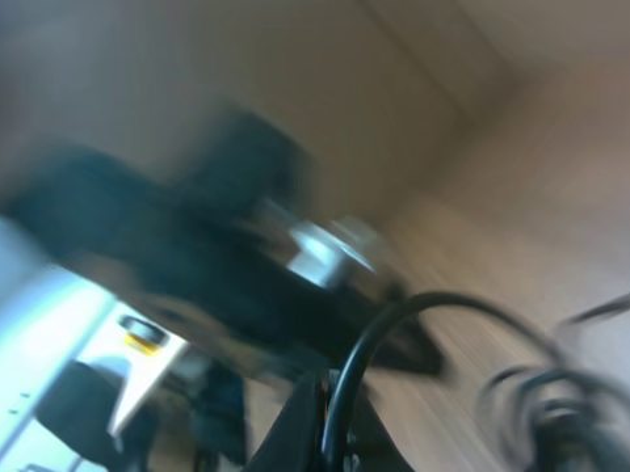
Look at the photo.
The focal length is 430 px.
Tell me the distance from the viewpoint to point (131, 401). Answer: Approximately 6.7 ft.
Please tell me whether point (511, 199) or point (164, 442) is farther from the camera. Answer: That would be point (164, 442).
Which is the closer of the two, point (146, 346) or point (51, 45)? Answer: That would be point (51, 45).
Give me the depth of point (609, 214). Answer: 1.4 ft.
Measure the straight-line distance from point (609, 214) to point (164, 442). Answer: The distance is about 8.2 ft.
What's the distance from my viewpoint to point (70, 379)? Answer: It's roughly 7.6 ft from the lens.
